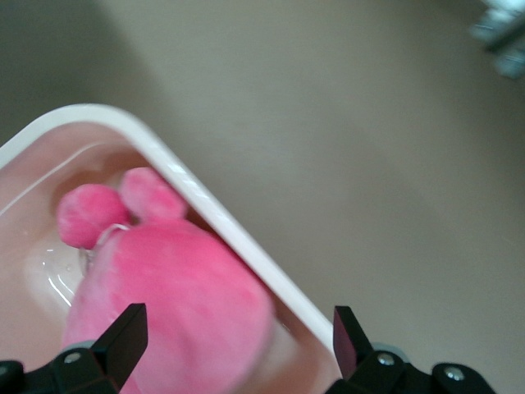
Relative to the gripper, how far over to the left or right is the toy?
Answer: From here, 2.8 cm left.
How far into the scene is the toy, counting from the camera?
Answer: 22.9 cm or so.
